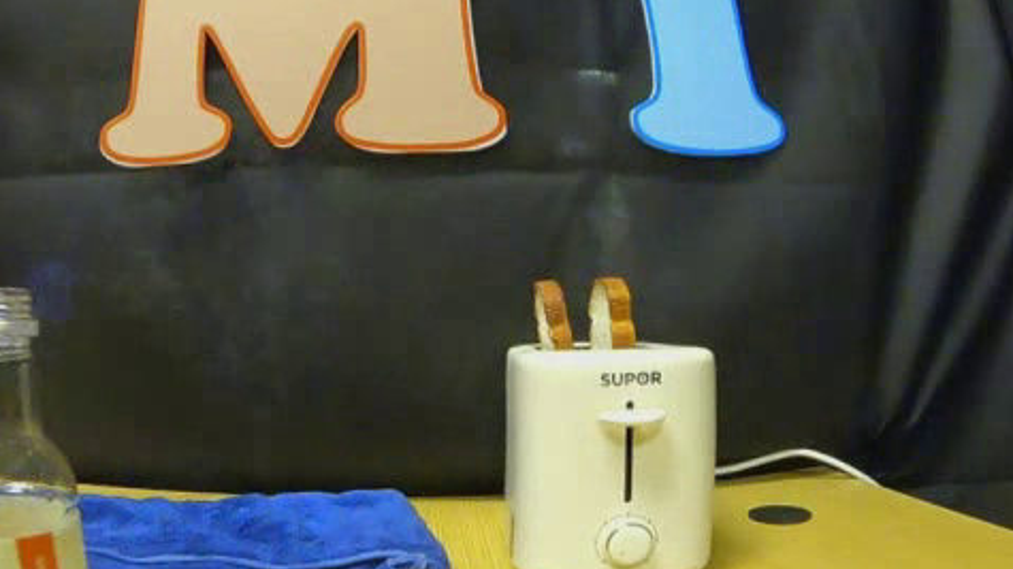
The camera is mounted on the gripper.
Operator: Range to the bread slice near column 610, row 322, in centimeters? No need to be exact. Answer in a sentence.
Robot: It's roughly 47 centimetres from the lens.
